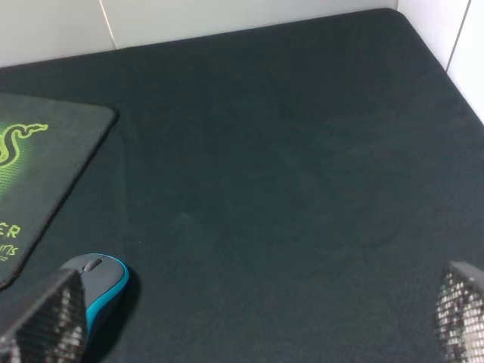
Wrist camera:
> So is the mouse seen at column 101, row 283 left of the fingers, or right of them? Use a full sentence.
Horizontally, the mouse seen at column 101, row 283 is offset from the gripper to the left.
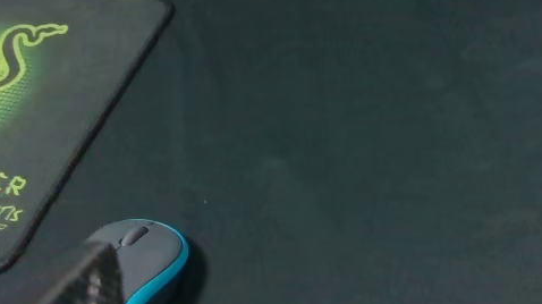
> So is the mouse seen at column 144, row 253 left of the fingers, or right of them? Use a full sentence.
Horizontally, the mouse seen at column 144, row 253 is offset from the gripper to the left.
